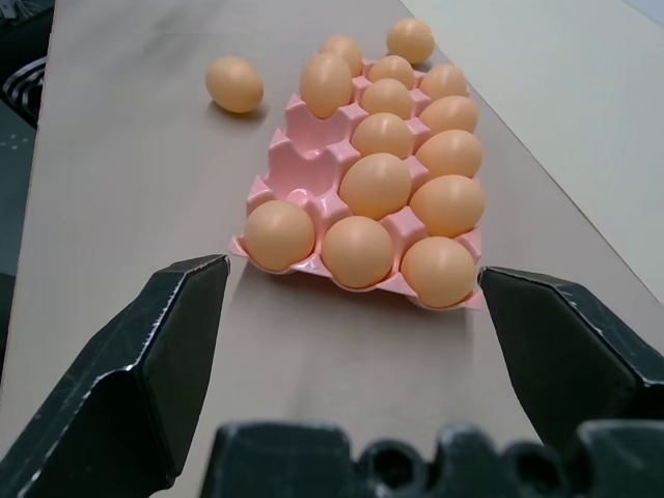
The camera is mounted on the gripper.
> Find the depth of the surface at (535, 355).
0.080m
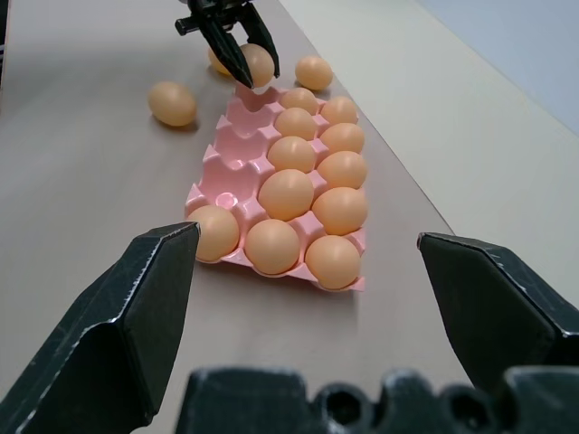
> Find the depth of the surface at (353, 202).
0.271m
